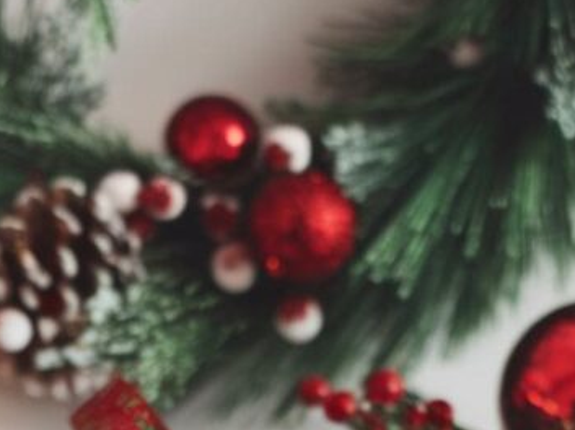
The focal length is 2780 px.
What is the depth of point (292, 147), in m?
1.11
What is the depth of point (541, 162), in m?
1.12
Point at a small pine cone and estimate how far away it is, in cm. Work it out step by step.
Position in the image: (49, 277)
Opposite edges: (18, 373), (79, 183)
Apparent size = sqrt((79 - 18)^2 + (373 - 183)^2) = 200 px
Real size ≈ 7.9 cm
Depth = focal length * real size / apparent size = 2780 * 7.9 / 200 = 109.8 cm
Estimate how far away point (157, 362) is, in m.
1.11
